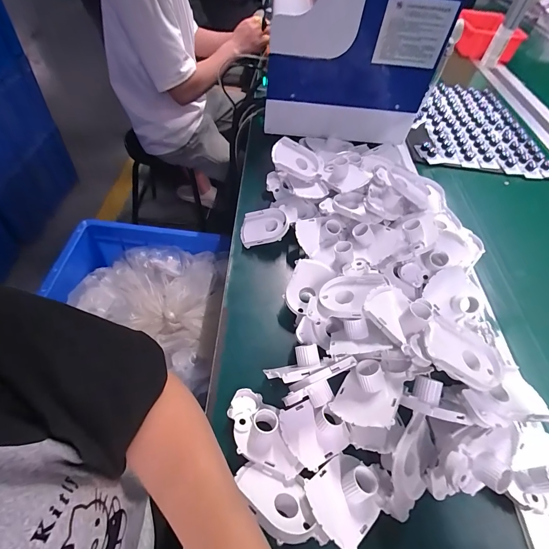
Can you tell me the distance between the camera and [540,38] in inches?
55.44

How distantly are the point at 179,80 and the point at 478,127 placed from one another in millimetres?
771

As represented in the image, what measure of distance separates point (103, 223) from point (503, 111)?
106.3 centimetres

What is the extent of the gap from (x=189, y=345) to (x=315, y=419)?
321 millimetres

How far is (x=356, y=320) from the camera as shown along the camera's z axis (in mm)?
387

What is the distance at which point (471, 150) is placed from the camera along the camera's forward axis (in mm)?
776

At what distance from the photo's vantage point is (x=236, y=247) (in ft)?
1.79

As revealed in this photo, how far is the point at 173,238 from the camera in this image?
755 millimetres

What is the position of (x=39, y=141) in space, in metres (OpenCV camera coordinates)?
(-0.848, -0.476, 1.159)

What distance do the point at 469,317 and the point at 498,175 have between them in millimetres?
459

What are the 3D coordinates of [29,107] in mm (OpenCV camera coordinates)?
(-829, -560, 1092)

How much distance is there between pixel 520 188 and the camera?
0.72 metres

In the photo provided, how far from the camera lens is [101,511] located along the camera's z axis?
0.22m

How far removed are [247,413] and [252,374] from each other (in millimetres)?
52

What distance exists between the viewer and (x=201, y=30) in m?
1.04

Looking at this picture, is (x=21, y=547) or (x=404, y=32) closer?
(x=21, y=547)

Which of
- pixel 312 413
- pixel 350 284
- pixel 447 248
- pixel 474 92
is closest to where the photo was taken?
pixel 312 413

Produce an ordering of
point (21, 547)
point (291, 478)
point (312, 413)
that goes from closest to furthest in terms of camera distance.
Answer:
1. point (21, 547)
2. point (291, 478)
3. point (312, 413)

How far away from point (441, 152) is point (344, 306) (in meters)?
0.56

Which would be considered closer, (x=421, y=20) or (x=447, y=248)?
(x=447, y=248)

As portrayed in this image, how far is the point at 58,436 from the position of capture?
19.4 centimetres

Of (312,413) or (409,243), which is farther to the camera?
(409,243)

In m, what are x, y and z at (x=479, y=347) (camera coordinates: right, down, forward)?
(0.229, 0.083, 0.359)
